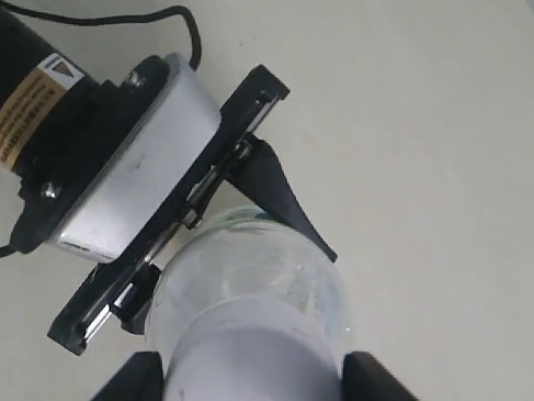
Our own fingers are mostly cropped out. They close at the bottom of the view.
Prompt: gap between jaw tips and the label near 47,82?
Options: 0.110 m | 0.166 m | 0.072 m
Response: 0.166 m

